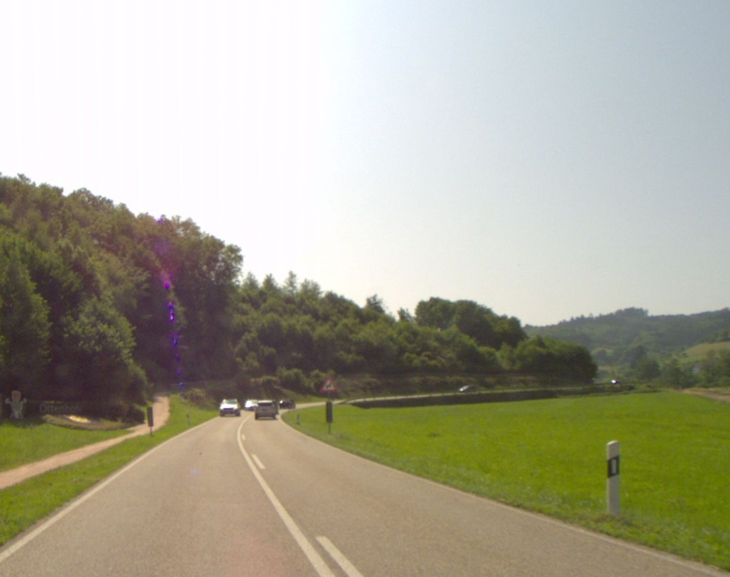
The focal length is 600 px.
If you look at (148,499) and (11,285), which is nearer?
(148,499)

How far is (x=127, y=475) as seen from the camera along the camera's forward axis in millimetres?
13432

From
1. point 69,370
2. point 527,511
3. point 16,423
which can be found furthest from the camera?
point 69,370

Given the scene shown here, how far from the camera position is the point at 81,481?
39.1 feet

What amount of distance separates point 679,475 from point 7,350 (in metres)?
33.5

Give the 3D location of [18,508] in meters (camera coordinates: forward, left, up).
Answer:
(8.09, 5.41, -3.35)

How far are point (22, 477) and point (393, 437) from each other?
2309 cm

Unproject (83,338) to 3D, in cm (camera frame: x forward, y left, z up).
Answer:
(4200, 2108, -322)

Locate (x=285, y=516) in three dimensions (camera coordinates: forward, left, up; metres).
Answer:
(8.74, 1.19, -3.37)

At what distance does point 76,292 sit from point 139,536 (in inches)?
1829

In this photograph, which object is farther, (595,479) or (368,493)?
(595,479)

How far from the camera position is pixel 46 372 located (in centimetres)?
4161

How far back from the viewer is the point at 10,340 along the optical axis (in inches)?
1336

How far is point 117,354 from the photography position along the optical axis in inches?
1732

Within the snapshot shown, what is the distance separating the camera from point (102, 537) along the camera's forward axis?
6849mm

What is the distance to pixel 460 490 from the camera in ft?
39.6

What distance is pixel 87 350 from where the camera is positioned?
135 feet

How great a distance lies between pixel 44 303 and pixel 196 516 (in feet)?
143

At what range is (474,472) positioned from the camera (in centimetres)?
1706

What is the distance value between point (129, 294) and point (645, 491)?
63071 millimetres

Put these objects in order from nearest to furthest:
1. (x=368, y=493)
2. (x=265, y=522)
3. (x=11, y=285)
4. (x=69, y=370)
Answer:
(x=265, y=522) < (x=368, y=493) < (x=11, y=285) < (x=69, y=370)

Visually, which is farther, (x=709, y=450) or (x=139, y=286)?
(x=139, y=286)

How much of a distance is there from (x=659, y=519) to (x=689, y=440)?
17.4 m
